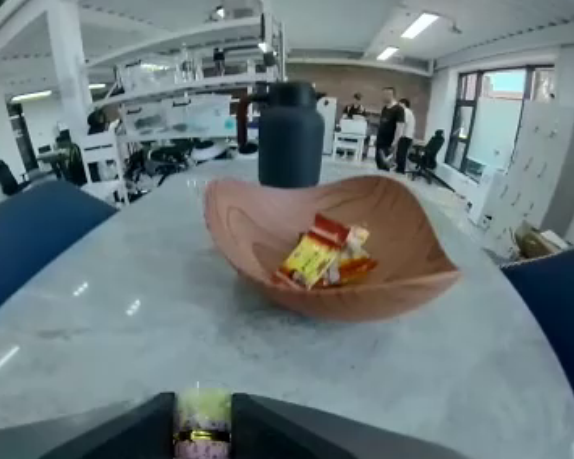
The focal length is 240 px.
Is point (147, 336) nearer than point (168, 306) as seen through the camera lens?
Yes

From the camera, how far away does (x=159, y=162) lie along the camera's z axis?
2.12m

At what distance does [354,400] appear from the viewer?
0.16m

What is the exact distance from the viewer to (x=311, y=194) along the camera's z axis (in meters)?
0.34

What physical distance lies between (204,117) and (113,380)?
222.4cm

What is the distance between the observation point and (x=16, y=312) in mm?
159

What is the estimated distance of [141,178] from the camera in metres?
2.22

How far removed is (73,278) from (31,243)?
0.17m

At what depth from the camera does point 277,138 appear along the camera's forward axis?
1.574 feet

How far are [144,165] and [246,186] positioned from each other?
94.25 inches

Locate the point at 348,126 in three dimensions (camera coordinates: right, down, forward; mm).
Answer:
(1184, -1898, 4697)

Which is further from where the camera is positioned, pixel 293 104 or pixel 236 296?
pixel 293 104

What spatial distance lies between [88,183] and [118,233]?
79.42 inches

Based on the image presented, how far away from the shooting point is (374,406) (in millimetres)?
154

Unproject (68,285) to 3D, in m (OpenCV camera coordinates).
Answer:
(-0.264, 0.060, 0.216)

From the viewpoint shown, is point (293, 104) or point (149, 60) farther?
point (149, 60)

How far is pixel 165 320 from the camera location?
0.646 ft
